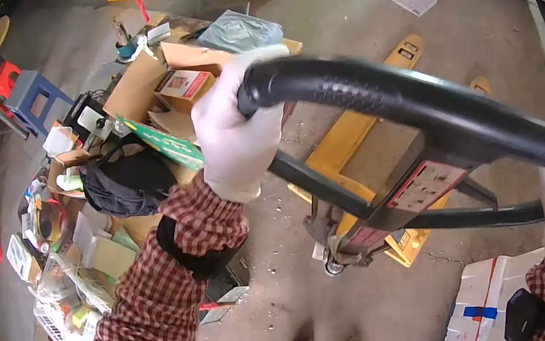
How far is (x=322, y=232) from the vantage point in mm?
1090

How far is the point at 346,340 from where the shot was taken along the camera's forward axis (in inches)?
45.44

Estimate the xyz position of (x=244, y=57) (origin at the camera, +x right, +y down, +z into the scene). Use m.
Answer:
(-0.023, -0.081, 0.197)

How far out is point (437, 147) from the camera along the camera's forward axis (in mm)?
173

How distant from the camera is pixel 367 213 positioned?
1.227 ft

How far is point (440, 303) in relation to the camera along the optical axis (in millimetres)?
1119

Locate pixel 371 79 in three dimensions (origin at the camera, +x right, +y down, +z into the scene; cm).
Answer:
(5.4, -5.1, 14.7)

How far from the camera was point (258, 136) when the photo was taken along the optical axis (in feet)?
0.718

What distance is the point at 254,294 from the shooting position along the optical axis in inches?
47.82

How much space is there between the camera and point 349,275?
1226 mm

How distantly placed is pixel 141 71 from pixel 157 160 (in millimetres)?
334

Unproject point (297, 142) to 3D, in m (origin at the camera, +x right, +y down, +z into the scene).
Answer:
(0.128, -0.145, 1.460)

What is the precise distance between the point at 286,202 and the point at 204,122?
112.4 cm

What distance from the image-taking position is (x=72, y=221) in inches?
34.57
